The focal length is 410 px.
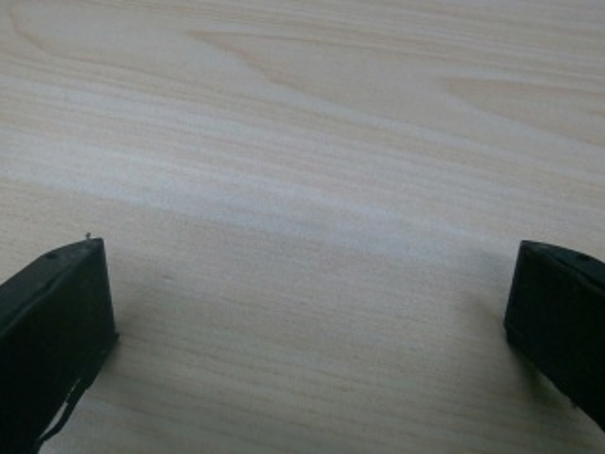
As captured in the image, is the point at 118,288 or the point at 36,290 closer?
the point at 36,290

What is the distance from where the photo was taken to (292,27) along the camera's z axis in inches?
5.72

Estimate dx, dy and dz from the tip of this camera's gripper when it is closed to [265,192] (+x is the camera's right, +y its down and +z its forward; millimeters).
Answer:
(-11, -16, 1)

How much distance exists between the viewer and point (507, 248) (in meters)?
0.111

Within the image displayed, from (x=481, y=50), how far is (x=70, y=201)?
0.462 ft

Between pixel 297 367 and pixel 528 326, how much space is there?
0.048 m

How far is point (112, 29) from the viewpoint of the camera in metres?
0.140

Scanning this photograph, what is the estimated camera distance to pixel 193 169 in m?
0.116

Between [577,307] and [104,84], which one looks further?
[104,84]

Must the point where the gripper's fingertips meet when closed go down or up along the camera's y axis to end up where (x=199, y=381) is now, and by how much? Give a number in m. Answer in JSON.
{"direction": "down", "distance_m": 0.028}

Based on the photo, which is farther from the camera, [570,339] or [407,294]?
[407,294]

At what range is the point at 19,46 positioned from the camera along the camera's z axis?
5.29 inches

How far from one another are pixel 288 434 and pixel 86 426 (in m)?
0.043

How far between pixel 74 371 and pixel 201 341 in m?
0.033

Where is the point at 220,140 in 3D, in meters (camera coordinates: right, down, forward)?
(-0.025, -0.026, 0.121)

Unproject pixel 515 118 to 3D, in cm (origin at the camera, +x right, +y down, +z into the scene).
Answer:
(6.5, -3.4, 13.2)

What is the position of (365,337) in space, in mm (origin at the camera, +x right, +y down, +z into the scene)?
(15, 26, 98)

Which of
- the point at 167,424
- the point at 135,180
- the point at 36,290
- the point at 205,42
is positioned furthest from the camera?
the point at 205,42

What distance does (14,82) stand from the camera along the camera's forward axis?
12.7 cm

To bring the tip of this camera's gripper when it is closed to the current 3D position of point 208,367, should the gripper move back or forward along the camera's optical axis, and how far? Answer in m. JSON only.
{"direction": "back", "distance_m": 0.021}

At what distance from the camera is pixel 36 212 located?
0.349ft

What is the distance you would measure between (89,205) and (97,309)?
0.047 m

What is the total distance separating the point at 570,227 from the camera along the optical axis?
11.5 cm

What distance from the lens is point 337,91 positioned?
0.132 m

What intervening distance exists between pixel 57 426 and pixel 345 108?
0.368 feet

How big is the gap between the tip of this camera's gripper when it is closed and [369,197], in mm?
23

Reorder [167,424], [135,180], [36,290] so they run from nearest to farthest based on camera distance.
[36,290] → [167,424] → [135,180]
